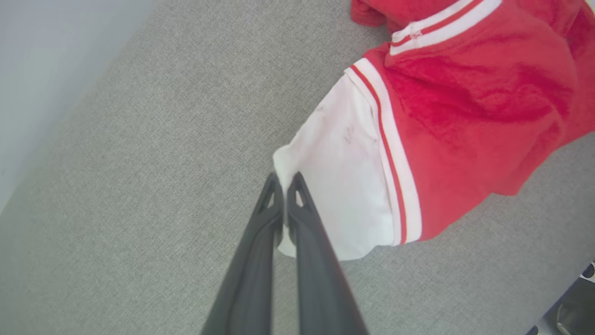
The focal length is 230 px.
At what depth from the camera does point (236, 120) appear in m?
0.211

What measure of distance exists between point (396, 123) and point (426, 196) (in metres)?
0.054

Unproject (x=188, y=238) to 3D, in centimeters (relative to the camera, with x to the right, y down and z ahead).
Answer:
(-10.0, 7.2, 20.8)

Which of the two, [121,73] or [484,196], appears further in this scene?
[121,73]

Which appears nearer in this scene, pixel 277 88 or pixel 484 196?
pixel 484 196

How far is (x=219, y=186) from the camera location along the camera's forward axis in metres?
0.208

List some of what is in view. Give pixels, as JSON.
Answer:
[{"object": "white sleeve", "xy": [344, 186]}]

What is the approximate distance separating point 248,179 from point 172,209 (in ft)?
0.261

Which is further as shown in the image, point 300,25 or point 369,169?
point 300,25

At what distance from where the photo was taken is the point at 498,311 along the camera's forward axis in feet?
0.619

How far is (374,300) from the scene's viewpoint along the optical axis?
0.188 meters

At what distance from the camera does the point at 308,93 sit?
0.204m

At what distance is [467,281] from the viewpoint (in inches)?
7.36

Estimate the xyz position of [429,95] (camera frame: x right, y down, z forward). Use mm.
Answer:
(93, -46, 161)

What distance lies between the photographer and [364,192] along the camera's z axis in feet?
0.520

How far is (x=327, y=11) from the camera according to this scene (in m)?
0.209

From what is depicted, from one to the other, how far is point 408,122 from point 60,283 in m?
0.378

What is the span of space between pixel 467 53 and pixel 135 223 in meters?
0.309
